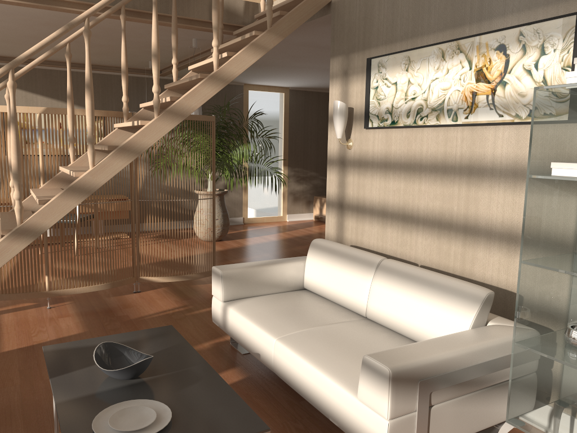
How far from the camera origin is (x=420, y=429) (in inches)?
75.9

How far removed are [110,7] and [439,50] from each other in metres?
2.70

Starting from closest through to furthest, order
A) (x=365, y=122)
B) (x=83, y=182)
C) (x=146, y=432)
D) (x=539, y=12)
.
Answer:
(x=146, y=432) → (x=539, y=12) → (x=83, y=182) → (x=365, y=122)

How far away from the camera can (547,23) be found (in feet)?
7.77

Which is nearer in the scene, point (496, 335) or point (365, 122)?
point (496, 335)

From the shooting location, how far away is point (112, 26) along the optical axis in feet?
15.8

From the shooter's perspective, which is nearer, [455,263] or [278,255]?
[455,263]

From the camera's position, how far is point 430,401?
1946 mm

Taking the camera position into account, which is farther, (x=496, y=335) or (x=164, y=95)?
(x=164, y=95)

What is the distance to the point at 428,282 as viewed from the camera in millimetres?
2547

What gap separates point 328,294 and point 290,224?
18.5ft

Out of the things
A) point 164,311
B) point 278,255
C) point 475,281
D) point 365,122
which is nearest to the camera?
point 475,281

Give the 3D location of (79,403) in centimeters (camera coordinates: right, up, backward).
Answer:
(-87, -78, -207)

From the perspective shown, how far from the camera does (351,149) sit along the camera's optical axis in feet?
12.3

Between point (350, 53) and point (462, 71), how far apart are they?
3.60 ft

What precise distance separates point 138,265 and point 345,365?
287 cm

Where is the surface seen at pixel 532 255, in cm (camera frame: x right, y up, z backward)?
(93, -15, -190)

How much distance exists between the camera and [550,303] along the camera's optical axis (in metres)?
2.00

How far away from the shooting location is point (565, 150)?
192 cm

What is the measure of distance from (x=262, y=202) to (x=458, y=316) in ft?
22.2

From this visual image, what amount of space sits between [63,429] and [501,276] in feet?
7.20

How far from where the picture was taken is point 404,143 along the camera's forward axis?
3.26m

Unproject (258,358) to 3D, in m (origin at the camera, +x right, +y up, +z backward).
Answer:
(-0.16, -0.79, -2.77)
